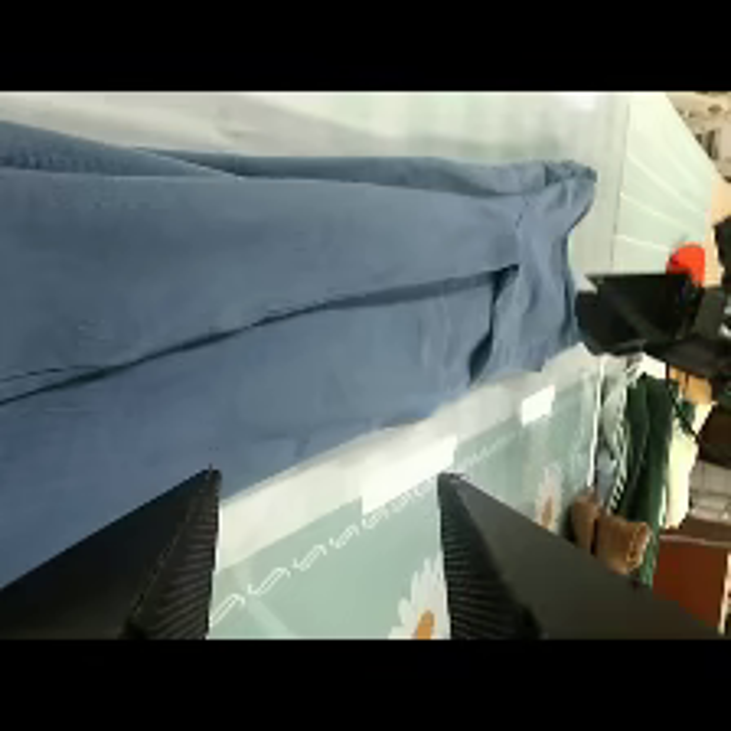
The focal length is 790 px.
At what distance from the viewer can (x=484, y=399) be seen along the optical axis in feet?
1.83

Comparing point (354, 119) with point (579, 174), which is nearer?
point (354, 119)

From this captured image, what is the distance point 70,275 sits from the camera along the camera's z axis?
0.749ft

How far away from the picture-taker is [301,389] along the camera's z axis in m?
0.34

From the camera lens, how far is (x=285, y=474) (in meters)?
0.35

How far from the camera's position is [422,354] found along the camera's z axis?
1.446 ft

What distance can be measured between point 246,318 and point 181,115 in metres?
0.08

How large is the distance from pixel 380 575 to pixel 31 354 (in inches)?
10.96

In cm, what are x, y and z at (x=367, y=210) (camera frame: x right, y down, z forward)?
(1.2, -7.7, 35.9)

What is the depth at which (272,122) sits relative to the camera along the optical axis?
308 mm

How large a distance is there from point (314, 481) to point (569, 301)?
0.36 m

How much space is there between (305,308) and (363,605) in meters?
0.19

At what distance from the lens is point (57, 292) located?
8.87 inches

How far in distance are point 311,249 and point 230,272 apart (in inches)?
2.07

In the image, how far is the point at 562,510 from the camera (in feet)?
2.64

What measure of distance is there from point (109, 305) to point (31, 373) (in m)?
0.03

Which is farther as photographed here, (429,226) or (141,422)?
(429,226)

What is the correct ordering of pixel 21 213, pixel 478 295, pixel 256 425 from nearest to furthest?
1. pixel 21 213
2. pixel 256 425
3. pixel 478 295

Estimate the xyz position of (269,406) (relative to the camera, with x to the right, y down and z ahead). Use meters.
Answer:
(-0.029, 0.011, 0.319)

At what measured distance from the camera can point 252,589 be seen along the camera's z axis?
33.9 cm

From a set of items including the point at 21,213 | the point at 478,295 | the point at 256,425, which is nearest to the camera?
the point at 21,213

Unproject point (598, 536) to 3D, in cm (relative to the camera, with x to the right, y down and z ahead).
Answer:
(27.7, 17.1, 84.3)
